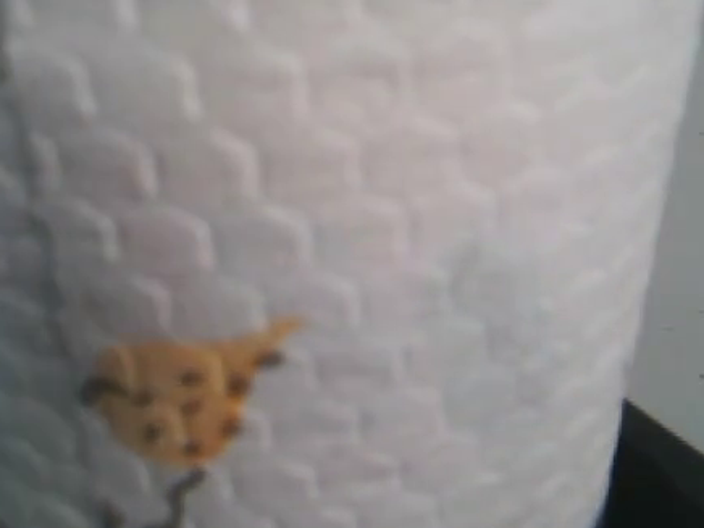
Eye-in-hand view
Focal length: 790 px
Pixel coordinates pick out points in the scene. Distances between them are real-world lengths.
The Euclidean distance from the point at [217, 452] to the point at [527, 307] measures 26 mm.
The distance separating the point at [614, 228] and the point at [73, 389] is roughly 45 mm.
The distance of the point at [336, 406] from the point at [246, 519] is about 13 mm.
